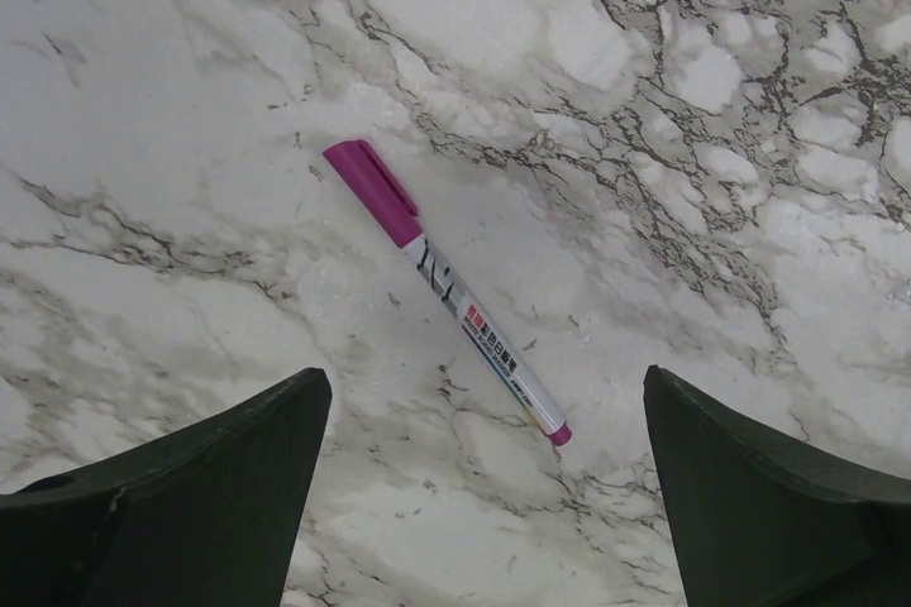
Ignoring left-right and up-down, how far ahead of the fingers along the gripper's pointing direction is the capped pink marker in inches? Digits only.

2.0

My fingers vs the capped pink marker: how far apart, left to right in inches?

0.5 left

